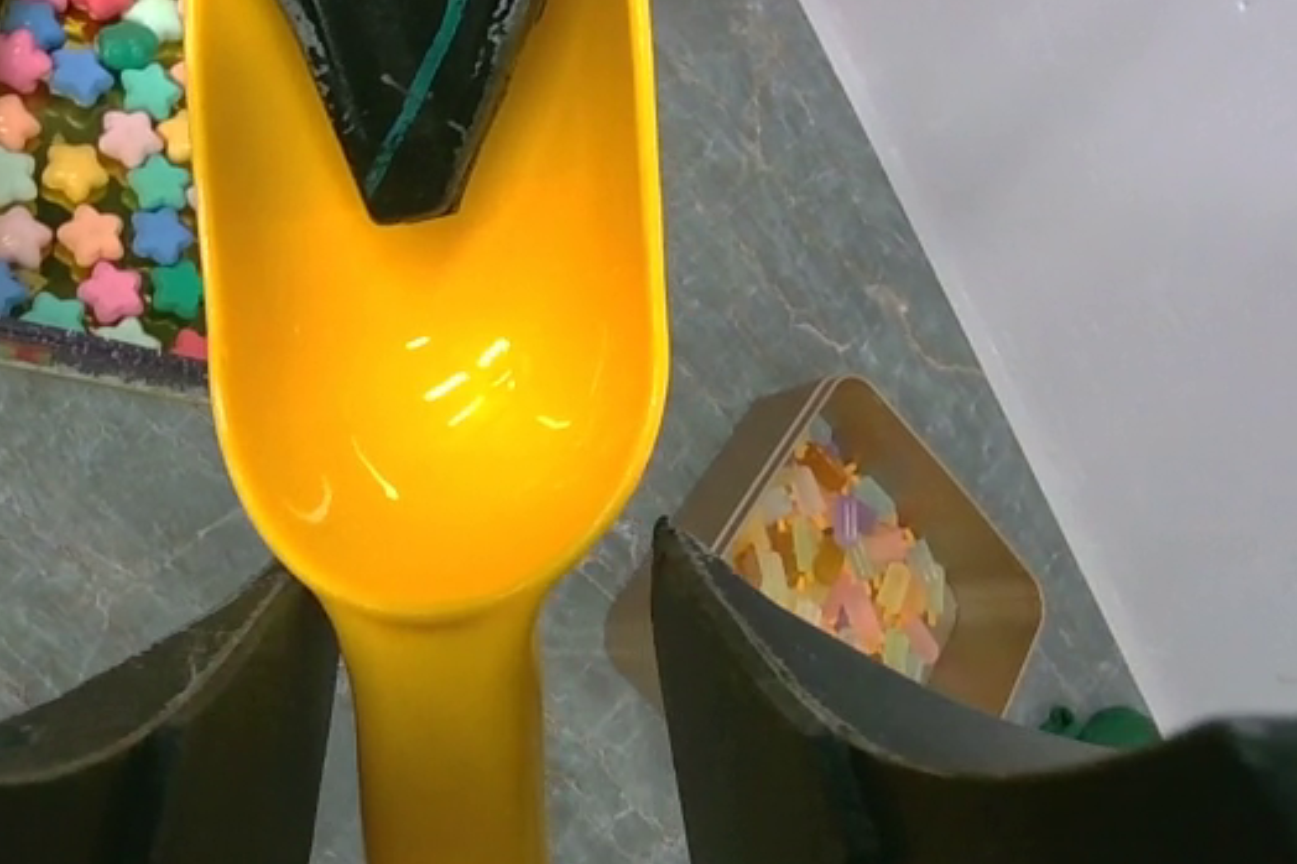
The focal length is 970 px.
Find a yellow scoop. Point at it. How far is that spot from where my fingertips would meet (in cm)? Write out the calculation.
Where the fingertips would meet: pixel (497, 553), depth ≈ 14.9 cm
Yellow scoop: pixel (441, 389), depth ≈ 13.5 cm
Ahead = object depth - fingertip depth = 13.5 - 14.9 = -1.4 cm
Right of the fingertips ≈ -0.8 cm
Down from the fingertips ≈ -2.5 cm
Total distance = √(ahead² + right² + down²) = √((-1.4)² + (-0.8)² + (-2.5)²) = 3.0 cm
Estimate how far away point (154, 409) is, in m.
0.385
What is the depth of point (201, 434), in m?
0.391
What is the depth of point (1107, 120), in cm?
51.9
